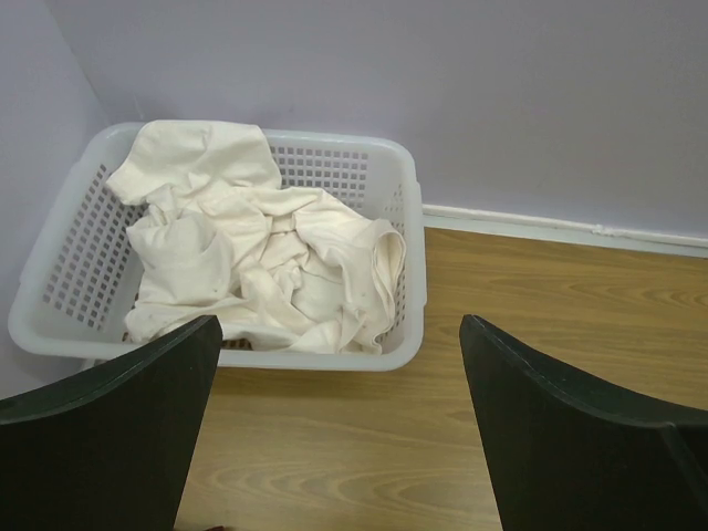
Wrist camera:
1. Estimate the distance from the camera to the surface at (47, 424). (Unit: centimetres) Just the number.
6.7
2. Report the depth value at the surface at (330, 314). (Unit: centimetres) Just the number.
48.4
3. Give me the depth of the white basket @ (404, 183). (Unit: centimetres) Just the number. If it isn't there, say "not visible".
46.0
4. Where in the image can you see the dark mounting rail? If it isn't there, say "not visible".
not visible
